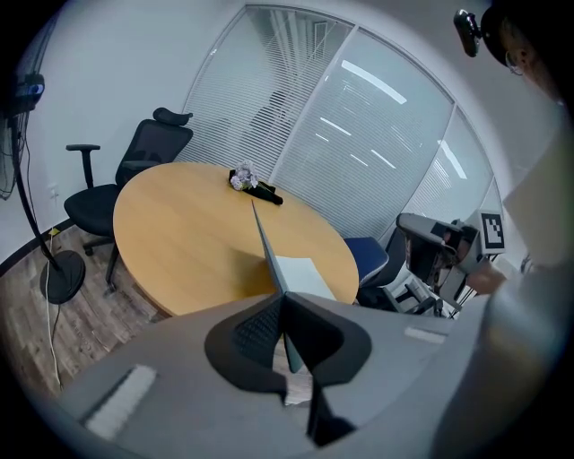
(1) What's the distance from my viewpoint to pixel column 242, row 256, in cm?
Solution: around 29.4 centimeters
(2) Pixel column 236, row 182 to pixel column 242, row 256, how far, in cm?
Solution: around 40.9 centimeters
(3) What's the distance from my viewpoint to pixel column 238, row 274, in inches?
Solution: around 9.8 inches
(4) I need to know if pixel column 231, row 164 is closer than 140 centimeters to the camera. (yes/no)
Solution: yes
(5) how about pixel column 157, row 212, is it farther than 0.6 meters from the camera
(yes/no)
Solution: no
